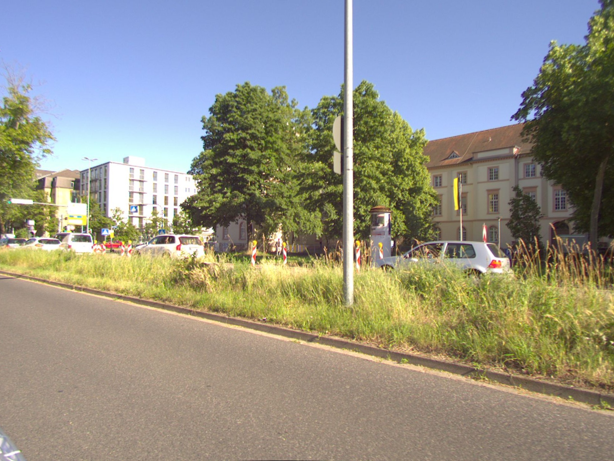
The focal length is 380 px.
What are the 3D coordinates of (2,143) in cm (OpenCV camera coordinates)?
(-1594, -441, 1917)

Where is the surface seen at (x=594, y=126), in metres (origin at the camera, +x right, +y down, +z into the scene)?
(11.60, -4.11, 16.19)

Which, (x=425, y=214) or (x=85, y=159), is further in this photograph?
(x=85, y=159)

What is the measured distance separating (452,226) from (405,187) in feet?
41.6

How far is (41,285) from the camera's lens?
39.8 feet

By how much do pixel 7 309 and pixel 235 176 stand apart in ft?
96.9

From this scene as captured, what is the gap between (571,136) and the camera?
16591mm

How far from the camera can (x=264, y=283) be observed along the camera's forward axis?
7.25 meters

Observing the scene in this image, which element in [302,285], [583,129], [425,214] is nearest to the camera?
[302,285]

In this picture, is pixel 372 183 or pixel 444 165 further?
pixel 444 165

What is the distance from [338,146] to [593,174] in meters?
18.1

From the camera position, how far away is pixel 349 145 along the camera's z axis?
6.10 metres

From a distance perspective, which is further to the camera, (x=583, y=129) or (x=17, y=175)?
(x=17, y=175)

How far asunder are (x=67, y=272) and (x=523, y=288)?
13.1 meters

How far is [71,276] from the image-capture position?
1160cm

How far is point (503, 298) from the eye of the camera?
5658mm

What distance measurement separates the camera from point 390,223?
26.7 m

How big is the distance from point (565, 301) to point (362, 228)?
41489mm

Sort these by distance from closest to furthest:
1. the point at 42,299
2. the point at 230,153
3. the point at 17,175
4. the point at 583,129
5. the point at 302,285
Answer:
the point at 302,285, the point at 42,299, the point at 583,129, the point at 17,175, the point at 230,153

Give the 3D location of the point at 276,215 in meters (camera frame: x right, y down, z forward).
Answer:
(-3.53, -1.70, 44.09)

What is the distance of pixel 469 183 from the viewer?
2151 inches

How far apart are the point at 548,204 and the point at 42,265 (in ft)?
171

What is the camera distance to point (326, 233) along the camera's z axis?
158ft
